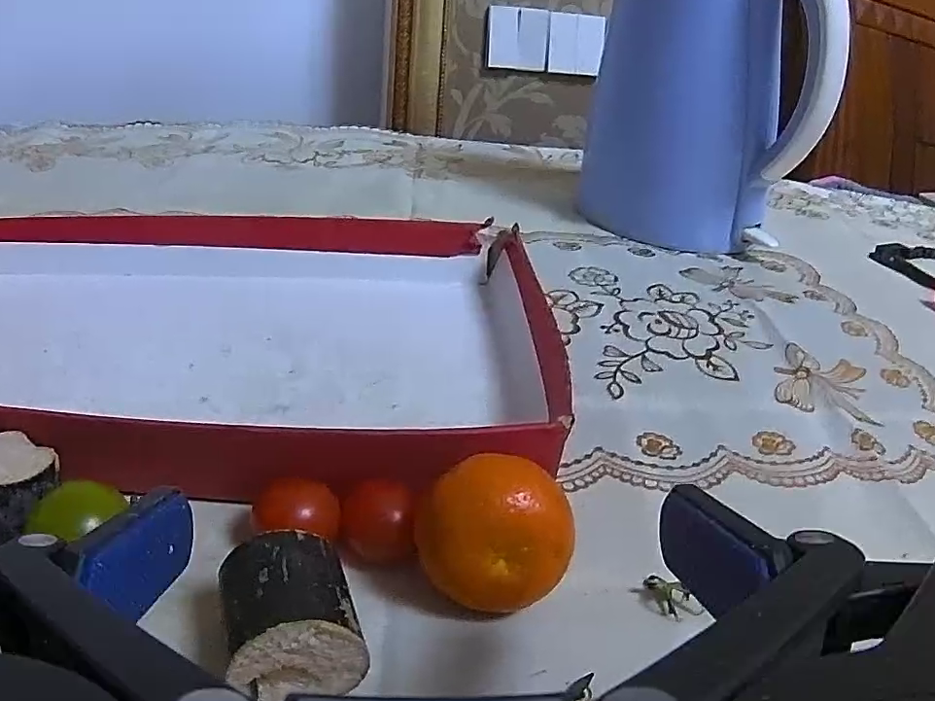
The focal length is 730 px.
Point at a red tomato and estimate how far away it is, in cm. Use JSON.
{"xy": [378, 507], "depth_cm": 20.6}
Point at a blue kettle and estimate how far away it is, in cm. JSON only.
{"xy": [680, 160], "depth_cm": 46.0}
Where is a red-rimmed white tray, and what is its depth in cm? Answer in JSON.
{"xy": [217, 358], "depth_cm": 30.8}
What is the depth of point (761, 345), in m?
0.352
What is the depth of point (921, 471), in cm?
25.5
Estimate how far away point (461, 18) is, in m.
0.927
